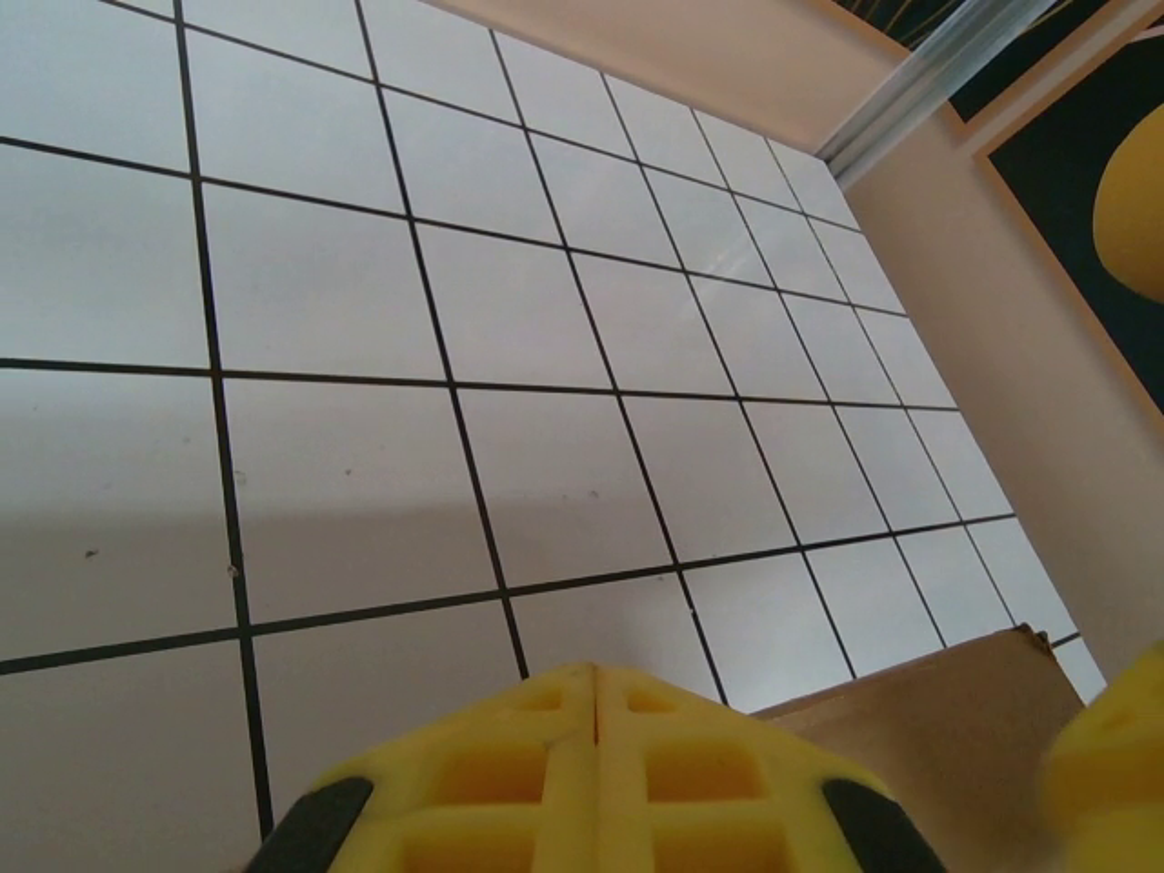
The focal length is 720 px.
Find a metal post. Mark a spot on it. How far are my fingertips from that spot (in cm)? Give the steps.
Where the fingertips would meet: pixel (589, 702), depth ≈ 9.4 cm
Metal post: pixel (928, 82), depth ≈ 70.5 cm
Ahead = object depth − fingertip depth = 70.5 − 9.4 = 61.1 cm
Right of the fingertips ≈ 34.5 cm
Down from the fingertips ≈ -38.9 cm
Total distance = √(ahead² + right² + down²) = √(61.1² + 34.5² + (-38.9)²) = 80.2 cm
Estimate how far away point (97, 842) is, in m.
0.192
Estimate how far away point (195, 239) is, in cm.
29.5
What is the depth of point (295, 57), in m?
0.380
